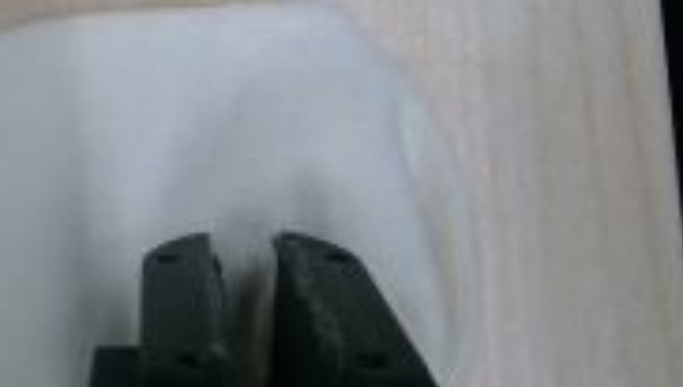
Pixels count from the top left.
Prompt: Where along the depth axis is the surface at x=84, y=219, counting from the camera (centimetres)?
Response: 11.1 cm

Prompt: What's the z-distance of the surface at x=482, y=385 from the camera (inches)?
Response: 4.8 in

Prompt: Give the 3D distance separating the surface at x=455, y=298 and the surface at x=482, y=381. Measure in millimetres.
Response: 13 mm

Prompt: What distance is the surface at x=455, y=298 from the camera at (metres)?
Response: 0.122 m

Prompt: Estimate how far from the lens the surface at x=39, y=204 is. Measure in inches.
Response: 4.3 in

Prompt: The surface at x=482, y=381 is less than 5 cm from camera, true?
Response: No

